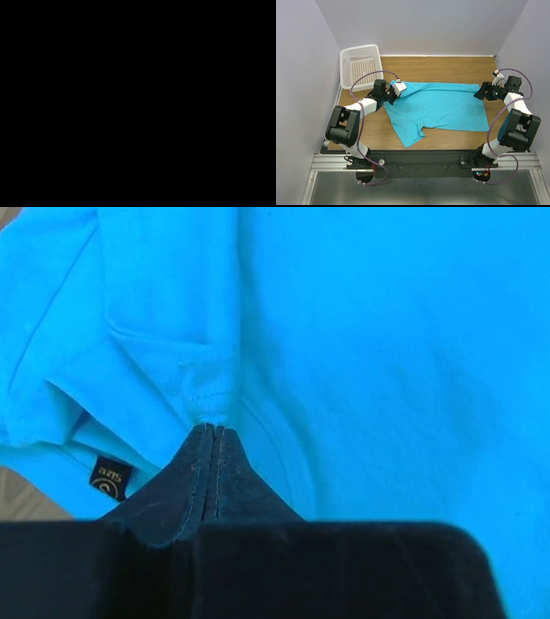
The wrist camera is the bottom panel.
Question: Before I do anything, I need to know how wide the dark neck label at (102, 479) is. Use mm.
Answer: 16

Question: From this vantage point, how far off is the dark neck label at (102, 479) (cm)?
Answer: 20.4

